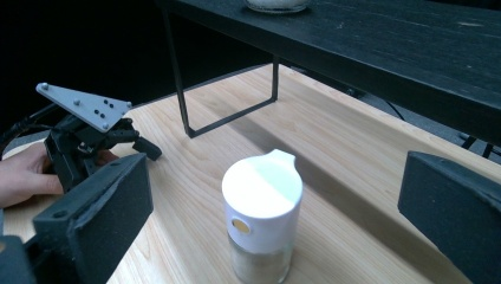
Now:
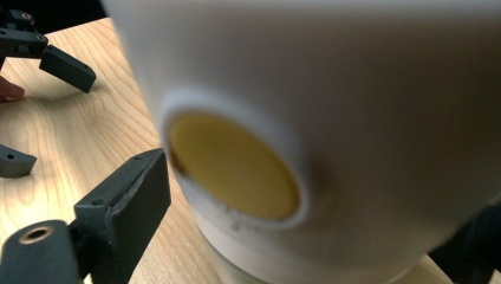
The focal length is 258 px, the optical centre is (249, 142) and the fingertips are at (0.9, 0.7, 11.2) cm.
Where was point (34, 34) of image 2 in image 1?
[133, 131]
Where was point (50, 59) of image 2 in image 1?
[139, 143]
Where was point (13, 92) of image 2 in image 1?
[113, 160]
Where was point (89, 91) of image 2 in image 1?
[155, 160]
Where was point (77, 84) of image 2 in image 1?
[150, 157]
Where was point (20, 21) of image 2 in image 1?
[127, 124]
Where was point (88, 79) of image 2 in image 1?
[157, 155]
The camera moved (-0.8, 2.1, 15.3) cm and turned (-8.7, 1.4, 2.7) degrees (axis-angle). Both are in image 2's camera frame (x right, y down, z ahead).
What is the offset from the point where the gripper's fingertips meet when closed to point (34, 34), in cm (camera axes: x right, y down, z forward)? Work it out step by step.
Match in image 1: (133, 131)
Lens distortion: small
Corrected for the turn = (133, 131) rotated by (8.7, -1.4, -2.7) degrees = (122, 97)
Shift in x = 122 - 34 = 88 px
Pixels from centre = 122 - 249 = -127 px
Depth = (focal length * move right - pixels from centre * move ahead) / shift = (258 * (-0.8) - (-127) * 15.3) / 88 = (-206.4 - (-1943.1)) / 88 = 1736.7 / 88 = 19.7 cm
Right of the camera ~ -16.6 cm
Down from the camera ~ -8.3 cm
Offset = (right, down, depth) - fingertips = (-16.6, -8.3, 19.7) - (0.9, 0.7, 11.2) = (-17.5, -9.0, 8.5) cm
If I closed now, would that point be between the fingertips? no
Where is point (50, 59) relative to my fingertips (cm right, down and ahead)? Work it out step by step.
Match in image 1: (139, 143)
Lens distortion: small
Corrected for the turn = (139, 143) rotated by (8.7, -1.4, -2.7) degrees = (130, 109)
Shift in x = 130 - 50 = 80 px
Pixels from centre = 130 - 249 = -119 px
Depth = (focal length * move right - pixels from centre * move ahead) / shift = (258 * (-0.8) - (-119) * 15.3) / 80 = (-206.4 - (-1820.7)) / 80 = 1614.3 / 80 = 20.2 cm
Right of the camera ~ -15.9 cm
Down from the camera ~ -6.5 cm
Offset = (right, down, depth) - fingertips = (-15.9, -6.5, 20.2) - (0.9, 0.7, 11.2) = (-16.8, -7.2, 9.0) cm
If I closed now, would that point be between the fingertips? no
